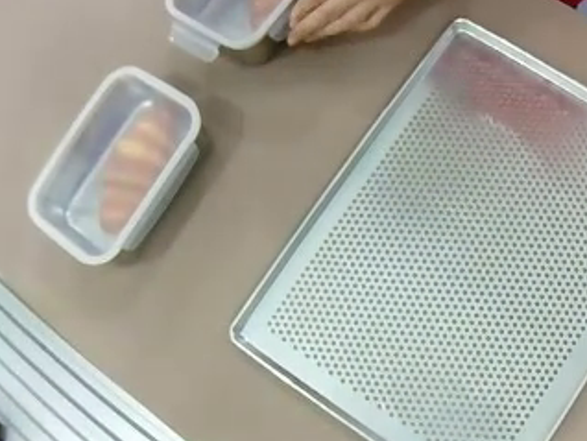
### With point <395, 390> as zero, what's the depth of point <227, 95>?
4.7 inches

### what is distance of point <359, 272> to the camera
25.0 inches

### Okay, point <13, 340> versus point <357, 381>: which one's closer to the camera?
point <357, 381>

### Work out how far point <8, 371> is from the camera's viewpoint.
33.9 inches

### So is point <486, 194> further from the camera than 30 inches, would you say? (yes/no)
no

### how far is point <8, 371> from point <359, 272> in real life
21.3 inches

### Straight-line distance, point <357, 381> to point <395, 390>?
1.5 inches

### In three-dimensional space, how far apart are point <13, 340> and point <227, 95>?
18.2 inches

